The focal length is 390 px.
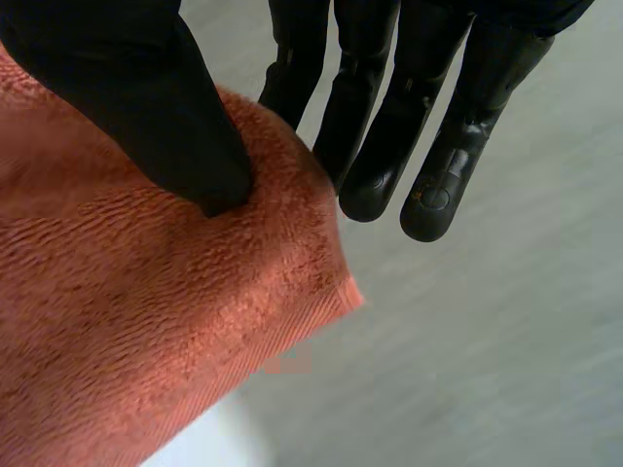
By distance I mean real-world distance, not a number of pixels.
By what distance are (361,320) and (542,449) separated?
1.070 feet

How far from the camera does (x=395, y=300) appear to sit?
561 mm

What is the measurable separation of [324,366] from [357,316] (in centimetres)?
9.5

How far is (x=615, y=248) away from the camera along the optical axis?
1.678ft

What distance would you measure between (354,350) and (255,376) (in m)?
0.165

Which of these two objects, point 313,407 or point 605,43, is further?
point 313,407

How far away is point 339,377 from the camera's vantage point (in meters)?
0.587

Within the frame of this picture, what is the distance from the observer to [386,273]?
55.8 centimetres

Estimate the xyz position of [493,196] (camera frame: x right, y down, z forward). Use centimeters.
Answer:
(25.4, -4.7, 52.5)

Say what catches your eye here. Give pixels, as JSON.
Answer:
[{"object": "towel", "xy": [146, 320]}]

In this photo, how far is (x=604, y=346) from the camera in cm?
52.9

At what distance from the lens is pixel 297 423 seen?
607mm

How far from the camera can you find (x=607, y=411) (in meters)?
0.539

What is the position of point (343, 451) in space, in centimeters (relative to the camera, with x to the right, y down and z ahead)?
(5.5, 35.0, 60.2)

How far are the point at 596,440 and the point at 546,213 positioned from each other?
13.29 inches

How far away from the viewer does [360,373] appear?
0.582 m
